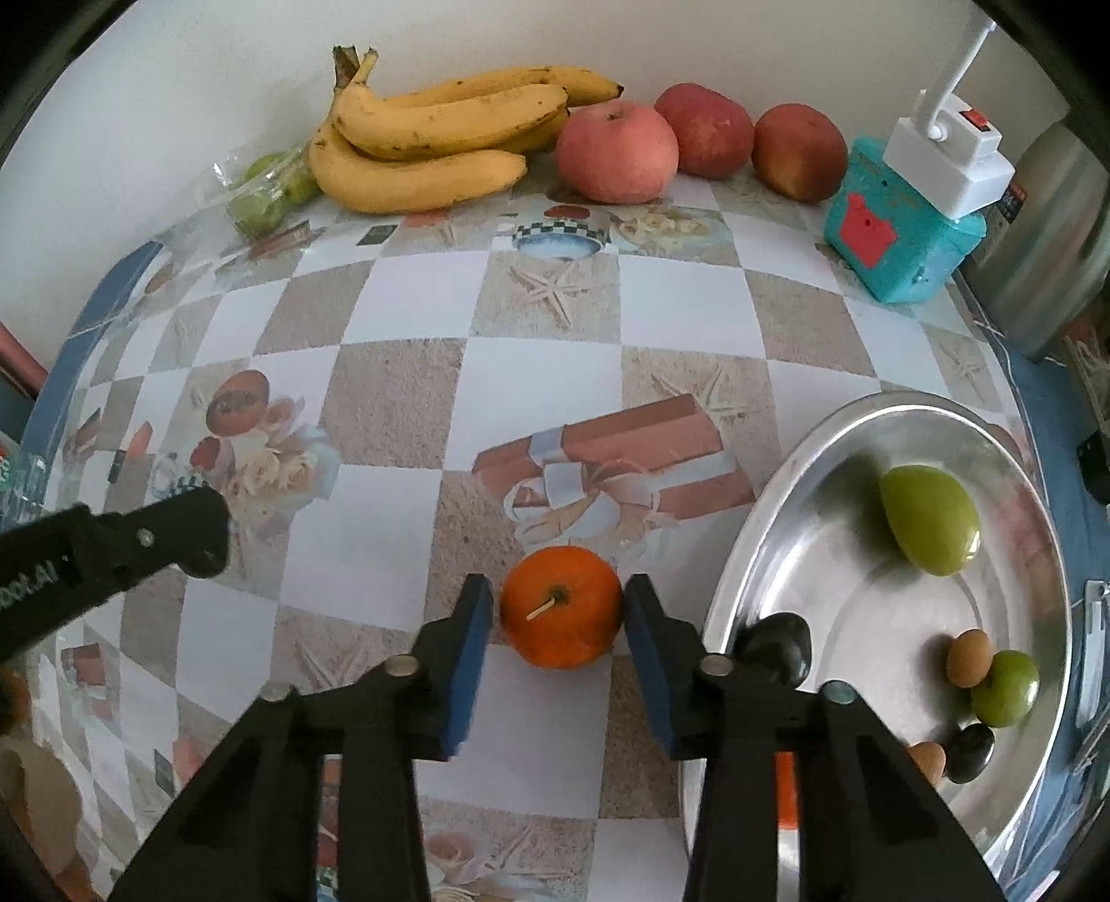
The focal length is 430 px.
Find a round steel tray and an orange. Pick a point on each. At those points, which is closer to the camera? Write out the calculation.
Round steel tray: at (815, 549), depth ≈ 13.5 cm
Orange: at (560, 599), depth ≈ 11.1 cm
Comparison: 11.1 < 13.5
Closer: orange
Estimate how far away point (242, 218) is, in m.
0.213
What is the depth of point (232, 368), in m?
0.188
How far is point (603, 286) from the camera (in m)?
0.185
